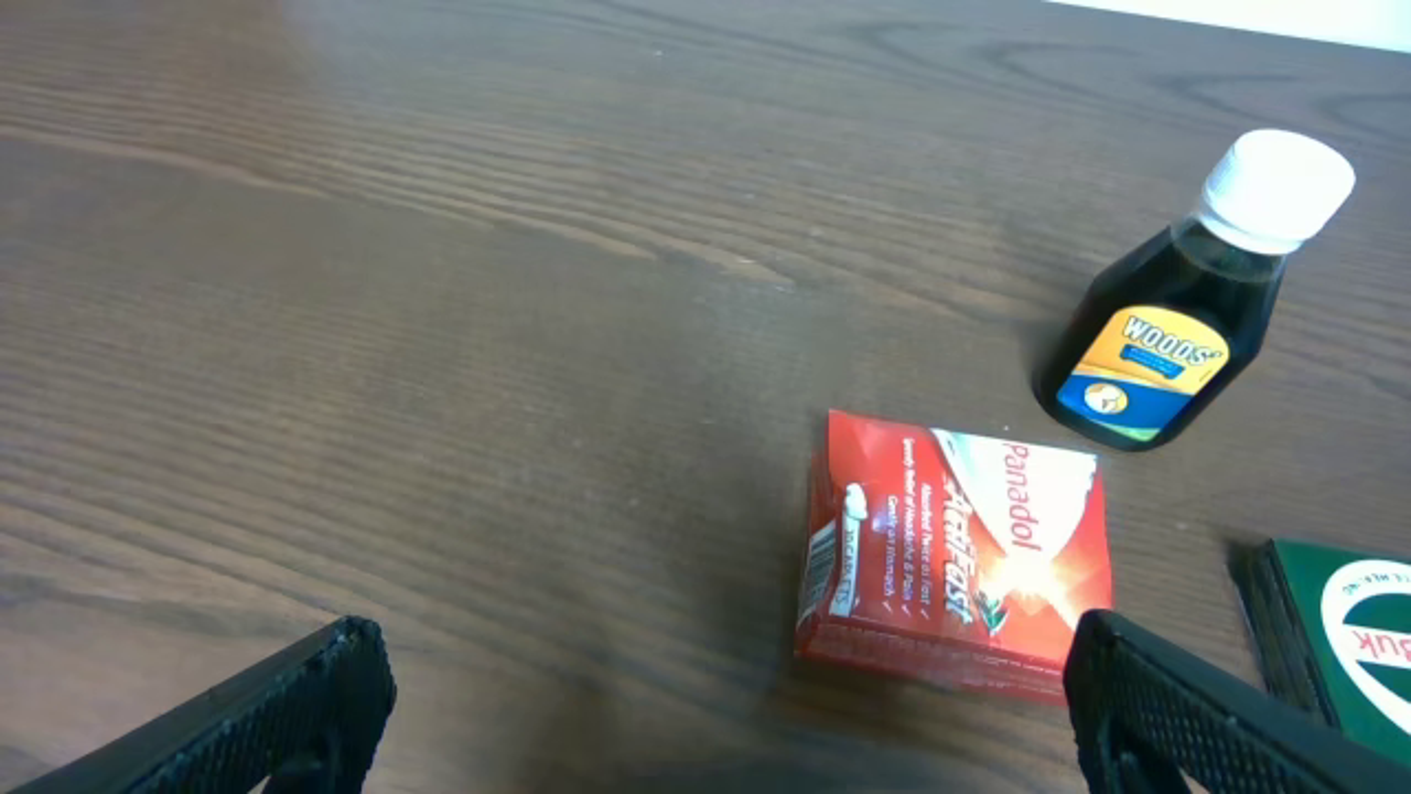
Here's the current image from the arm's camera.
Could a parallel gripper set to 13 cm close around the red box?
yes
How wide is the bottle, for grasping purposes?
The bottle: about 4.6 cm.
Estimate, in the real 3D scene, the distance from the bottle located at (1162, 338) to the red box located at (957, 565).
It's about 10.1 cm.
